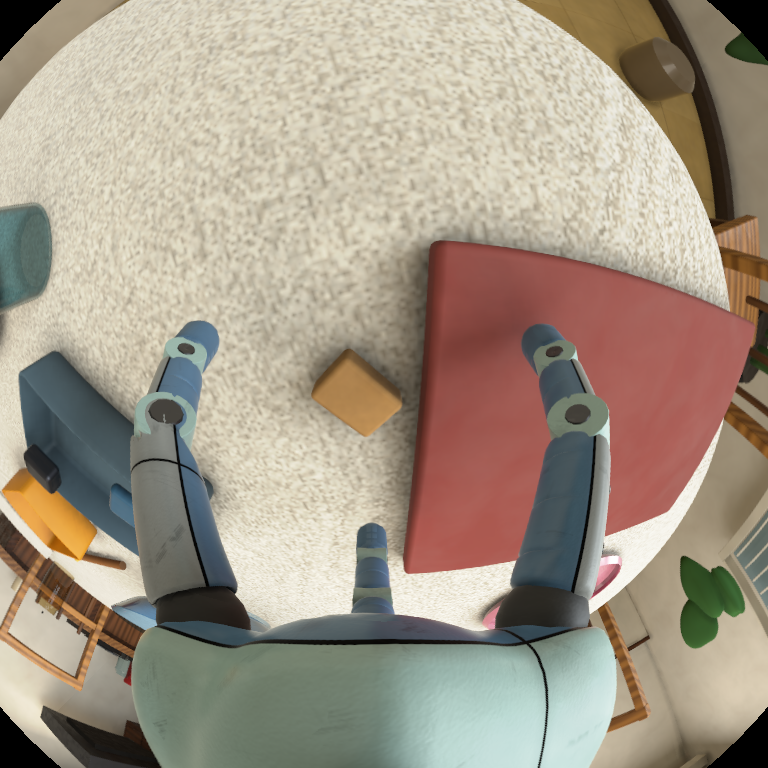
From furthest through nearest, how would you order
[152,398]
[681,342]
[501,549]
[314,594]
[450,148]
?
[314,594] > [501,549] > [681,342] > [450,148] > [152,398]

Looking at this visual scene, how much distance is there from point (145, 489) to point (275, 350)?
0.385ft

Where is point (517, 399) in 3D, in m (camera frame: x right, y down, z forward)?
(0.071, 0.008, 0.151)

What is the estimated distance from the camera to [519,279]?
0.400 feet

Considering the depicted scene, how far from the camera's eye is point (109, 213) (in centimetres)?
10.8

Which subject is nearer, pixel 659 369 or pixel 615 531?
pixel 659 369

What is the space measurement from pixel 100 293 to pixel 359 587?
0.234 metres

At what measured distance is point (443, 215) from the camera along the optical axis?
12.8 centimetres

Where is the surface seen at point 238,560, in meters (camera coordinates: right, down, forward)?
(-0.155, 0.188, 0.258)

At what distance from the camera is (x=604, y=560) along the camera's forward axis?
0.289 meters

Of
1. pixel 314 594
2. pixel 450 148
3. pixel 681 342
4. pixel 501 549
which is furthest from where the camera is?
pixel 314 594

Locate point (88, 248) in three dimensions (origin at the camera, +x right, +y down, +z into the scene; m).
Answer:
(-0.193, -0.088, 0.115)

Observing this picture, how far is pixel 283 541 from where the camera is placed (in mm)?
237

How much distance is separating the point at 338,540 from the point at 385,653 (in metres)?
0.247

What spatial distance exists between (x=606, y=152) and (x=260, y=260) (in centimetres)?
20.7

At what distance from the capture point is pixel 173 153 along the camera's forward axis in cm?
10.0

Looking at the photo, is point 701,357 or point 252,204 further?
point 701,357

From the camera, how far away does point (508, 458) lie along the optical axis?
170 millimetres

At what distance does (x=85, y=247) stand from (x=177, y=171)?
0.295ft

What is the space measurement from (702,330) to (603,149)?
150 mm

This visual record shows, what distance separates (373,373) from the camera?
6.05 inches

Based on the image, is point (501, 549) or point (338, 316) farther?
point (501, 549)

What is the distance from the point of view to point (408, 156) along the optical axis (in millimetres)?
114
